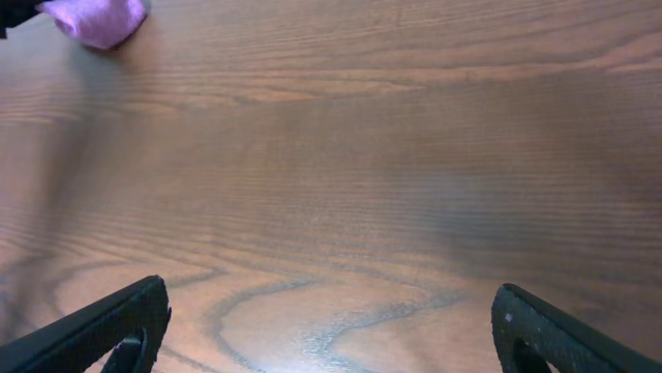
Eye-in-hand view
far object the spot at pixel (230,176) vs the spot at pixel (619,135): The spot at pixel (230,176).
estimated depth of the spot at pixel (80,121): 45 centimeters.
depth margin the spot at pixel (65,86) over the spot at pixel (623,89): 25 centimeters.
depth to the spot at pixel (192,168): 35 centimeters.
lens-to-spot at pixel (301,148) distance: 32 centimeters.
